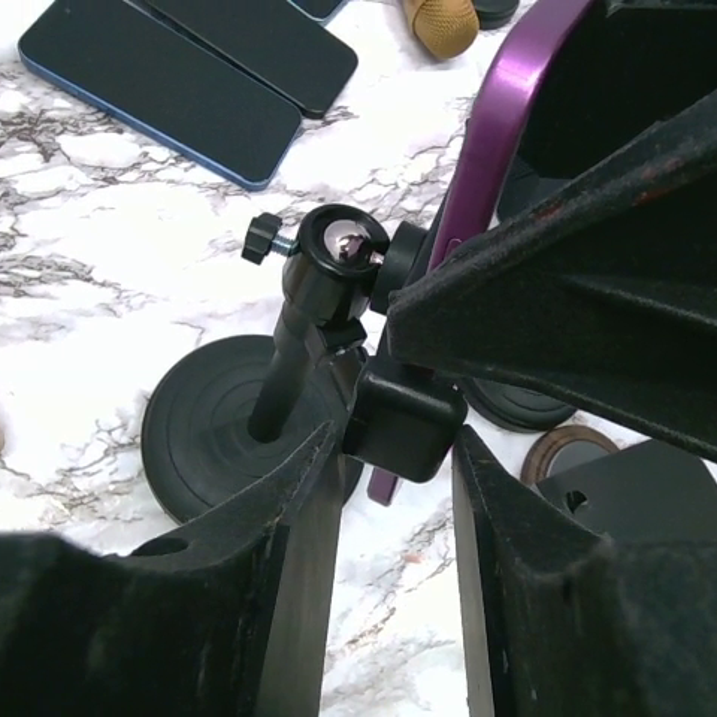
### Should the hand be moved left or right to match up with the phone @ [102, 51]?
left

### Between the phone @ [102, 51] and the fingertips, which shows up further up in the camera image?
the phone @ [102, 51]

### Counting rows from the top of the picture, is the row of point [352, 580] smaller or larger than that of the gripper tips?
larger

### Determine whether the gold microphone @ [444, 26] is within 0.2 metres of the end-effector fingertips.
no

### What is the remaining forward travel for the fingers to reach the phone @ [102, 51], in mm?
270

